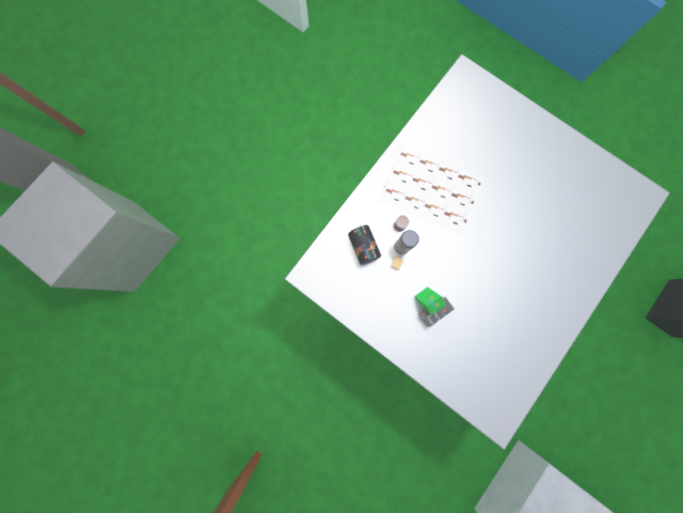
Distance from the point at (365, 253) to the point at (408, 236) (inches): 5.4 in
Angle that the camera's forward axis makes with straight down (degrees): 8 degrees
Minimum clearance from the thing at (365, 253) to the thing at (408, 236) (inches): 2.0 in
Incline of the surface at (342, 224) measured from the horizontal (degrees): 0 degrees
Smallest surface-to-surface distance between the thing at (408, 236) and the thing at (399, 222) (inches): 0.9 in
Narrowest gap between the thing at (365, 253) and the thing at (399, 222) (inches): 3.0 in
